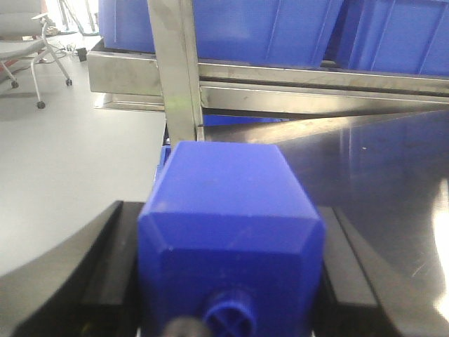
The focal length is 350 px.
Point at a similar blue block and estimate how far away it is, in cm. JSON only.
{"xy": [231, 228], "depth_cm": 7.4}
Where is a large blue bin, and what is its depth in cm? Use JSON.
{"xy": [255, 31], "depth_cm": 64.8}
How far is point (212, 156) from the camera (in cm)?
11.9
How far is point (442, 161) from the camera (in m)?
0.483
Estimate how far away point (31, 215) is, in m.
1.385
